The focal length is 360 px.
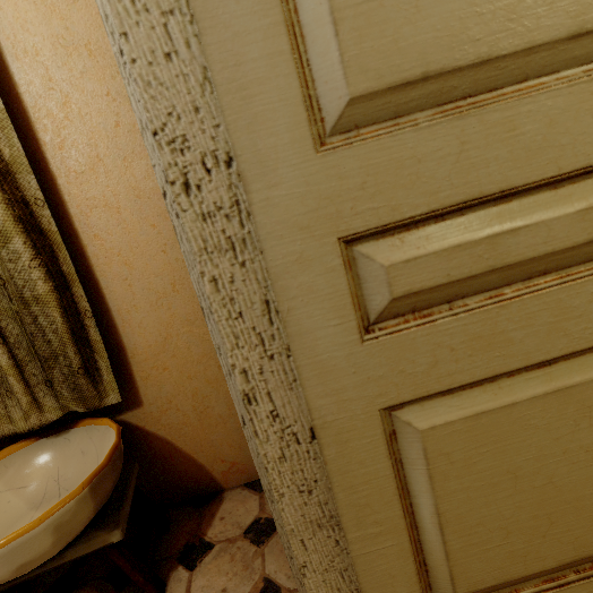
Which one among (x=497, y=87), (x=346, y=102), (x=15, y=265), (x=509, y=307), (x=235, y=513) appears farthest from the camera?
(x=235, y=513)

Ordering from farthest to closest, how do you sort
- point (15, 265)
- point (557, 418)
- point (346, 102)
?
point (15, 265)
point (557, 418)
point (346, 102)

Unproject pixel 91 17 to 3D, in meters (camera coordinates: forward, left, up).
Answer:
(1.25, 0.74, 1.00)

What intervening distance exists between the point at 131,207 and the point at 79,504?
41.2 inches

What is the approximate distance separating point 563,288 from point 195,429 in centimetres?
150

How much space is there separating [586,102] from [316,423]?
0.78m

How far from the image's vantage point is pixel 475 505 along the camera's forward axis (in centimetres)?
85

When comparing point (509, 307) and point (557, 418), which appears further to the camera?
point (557, 418)

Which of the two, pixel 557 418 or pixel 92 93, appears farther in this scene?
pixel 92 93

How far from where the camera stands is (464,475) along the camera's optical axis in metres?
0.82

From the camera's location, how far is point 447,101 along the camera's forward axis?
65 centimetres

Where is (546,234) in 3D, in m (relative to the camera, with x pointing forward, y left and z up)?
(0.71, -0.48, 0.12)

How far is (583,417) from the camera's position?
2.69 feet

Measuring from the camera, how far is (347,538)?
0.83 metres

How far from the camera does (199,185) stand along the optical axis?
0.65 metres

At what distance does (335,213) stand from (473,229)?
0.89ft

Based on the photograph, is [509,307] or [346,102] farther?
[509,307]

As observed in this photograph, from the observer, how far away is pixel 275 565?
1.33m

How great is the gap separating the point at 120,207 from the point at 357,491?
1.29 meters

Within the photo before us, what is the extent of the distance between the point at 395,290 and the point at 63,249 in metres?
1.26

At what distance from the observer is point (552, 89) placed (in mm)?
652

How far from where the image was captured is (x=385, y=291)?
2.32ft

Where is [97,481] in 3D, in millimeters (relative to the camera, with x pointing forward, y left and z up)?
(1174, 655, -608)
